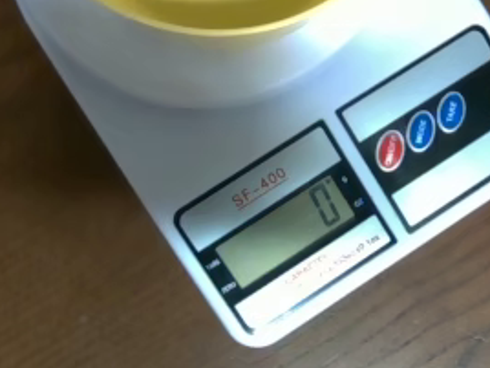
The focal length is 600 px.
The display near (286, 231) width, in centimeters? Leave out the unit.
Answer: 1.7
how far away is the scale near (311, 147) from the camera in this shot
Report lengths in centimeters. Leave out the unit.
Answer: 22.4
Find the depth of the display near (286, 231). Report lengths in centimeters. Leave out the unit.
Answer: 22.5
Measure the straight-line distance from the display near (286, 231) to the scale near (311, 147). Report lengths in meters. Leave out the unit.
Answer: 0.033
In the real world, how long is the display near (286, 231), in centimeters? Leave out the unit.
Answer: 5.1
